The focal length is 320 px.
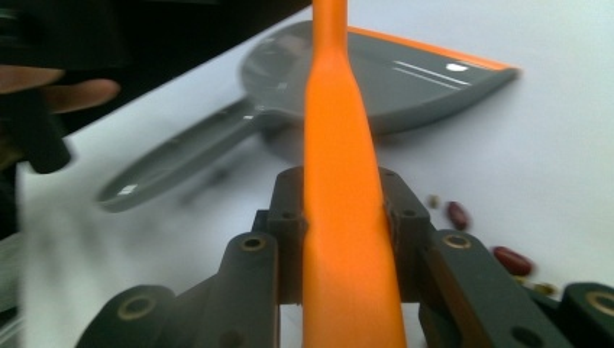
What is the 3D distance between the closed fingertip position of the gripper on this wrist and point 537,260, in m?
0.092

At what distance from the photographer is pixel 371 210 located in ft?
0.260

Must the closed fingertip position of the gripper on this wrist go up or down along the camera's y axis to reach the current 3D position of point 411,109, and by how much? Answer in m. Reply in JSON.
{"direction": "up", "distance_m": 0.042}

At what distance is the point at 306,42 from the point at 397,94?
12.0cm

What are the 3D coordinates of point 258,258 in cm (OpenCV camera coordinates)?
(-1.0, 1.7, 6.4)

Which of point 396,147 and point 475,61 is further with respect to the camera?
point 475,61

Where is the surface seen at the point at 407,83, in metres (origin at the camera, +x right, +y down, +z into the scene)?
(0.073, -0.065, 0.228)

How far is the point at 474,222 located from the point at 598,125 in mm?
93

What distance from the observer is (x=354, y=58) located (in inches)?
10.61

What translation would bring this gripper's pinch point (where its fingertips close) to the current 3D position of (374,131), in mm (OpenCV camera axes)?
(33, -32, 81)

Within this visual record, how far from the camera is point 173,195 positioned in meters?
0.213

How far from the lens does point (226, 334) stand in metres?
0.045

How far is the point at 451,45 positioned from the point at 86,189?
0.312 metres

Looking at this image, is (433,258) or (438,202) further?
(438,202)

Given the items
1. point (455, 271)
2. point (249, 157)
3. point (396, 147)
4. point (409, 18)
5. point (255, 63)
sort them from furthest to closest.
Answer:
point (409, 18) > point (255, 63) > point (249, 157) > point (396, 147) > point (455, 271)

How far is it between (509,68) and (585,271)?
13.5cm

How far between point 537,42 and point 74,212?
1.183 ft

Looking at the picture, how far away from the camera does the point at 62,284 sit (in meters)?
0.184

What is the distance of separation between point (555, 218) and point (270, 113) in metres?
0.152

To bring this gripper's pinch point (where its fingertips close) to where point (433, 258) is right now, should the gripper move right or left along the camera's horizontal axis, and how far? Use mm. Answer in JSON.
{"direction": "right", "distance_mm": 18}

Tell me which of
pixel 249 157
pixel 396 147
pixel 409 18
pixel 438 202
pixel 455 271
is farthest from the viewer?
pixel 409 18

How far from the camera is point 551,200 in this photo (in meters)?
0.144

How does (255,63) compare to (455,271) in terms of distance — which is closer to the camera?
(455,271)

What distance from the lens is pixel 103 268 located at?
184 millimetres

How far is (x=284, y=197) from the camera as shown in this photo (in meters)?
0.086

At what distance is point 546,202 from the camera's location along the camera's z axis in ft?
0.473

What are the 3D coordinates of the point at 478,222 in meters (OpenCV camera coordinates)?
(0.080, 0.023, 0.146)
